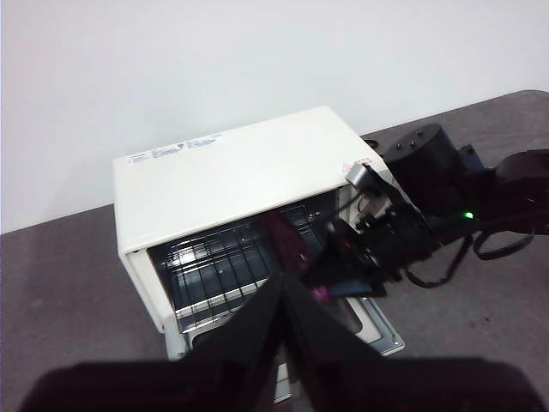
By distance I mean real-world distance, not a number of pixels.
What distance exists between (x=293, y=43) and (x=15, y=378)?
73.1cm

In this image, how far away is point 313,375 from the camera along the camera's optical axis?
0.242 feet

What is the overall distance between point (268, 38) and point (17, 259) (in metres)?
0.636

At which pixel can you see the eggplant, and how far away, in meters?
[287,245], 0.573 meters

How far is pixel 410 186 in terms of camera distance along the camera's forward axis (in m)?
0.380

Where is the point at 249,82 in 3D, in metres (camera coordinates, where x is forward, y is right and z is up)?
(0.789, -0.064, 0.251)

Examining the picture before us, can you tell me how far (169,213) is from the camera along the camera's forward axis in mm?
483

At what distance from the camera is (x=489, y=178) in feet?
1.185

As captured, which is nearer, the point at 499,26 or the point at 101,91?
the point at 101,91

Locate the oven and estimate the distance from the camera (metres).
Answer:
[241, 172], 0.538 metres

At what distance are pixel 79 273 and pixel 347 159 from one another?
0.514m

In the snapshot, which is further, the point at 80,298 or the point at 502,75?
the point at 502,75

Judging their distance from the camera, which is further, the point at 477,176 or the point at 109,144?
the point at 109,144

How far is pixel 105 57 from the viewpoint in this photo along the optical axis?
671 millimetres

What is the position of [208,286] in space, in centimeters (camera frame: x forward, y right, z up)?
(60.1, -11.1, -12.2)

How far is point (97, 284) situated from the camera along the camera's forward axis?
0.676 meters

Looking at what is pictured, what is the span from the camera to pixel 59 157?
74.9 centimetres

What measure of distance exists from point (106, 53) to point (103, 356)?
49.2cm

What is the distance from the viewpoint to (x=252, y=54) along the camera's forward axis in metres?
0.756
